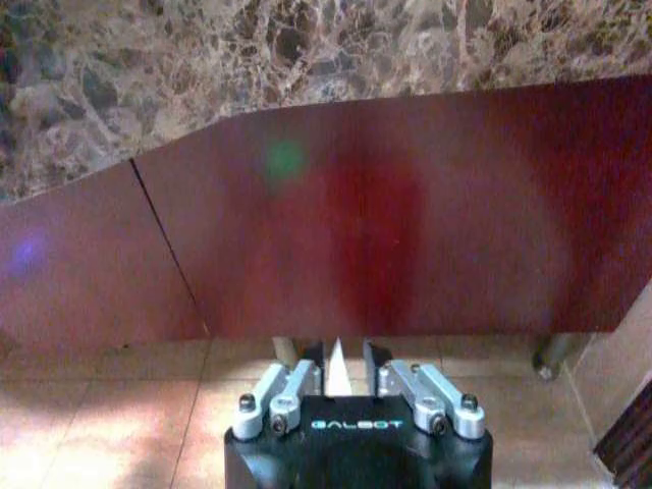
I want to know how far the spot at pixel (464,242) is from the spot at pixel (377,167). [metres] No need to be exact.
0.16 m
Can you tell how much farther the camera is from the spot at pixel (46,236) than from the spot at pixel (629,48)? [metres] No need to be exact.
0.23 m
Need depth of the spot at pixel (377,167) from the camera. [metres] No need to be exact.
0.43 m
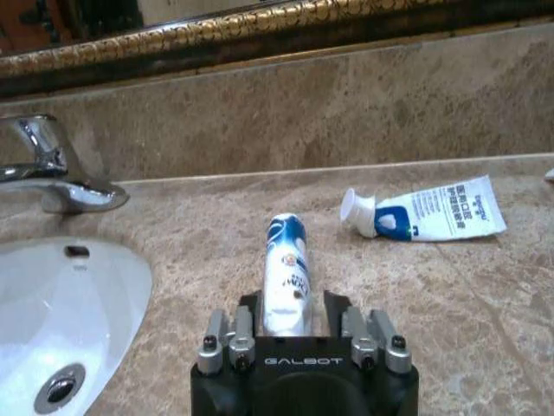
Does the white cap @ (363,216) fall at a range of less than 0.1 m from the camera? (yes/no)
no
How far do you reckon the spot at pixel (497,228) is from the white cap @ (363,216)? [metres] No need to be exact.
0.12 m
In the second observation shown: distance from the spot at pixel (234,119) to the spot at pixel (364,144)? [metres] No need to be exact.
0.20 m
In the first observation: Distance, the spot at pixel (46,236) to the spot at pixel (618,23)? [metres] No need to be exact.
0.76 m
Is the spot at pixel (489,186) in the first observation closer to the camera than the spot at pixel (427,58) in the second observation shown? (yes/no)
no
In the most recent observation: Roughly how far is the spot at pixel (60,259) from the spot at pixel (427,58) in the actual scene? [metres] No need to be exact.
0.58 m
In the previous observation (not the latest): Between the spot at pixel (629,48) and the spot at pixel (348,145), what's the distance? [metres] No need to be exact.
0.28 m
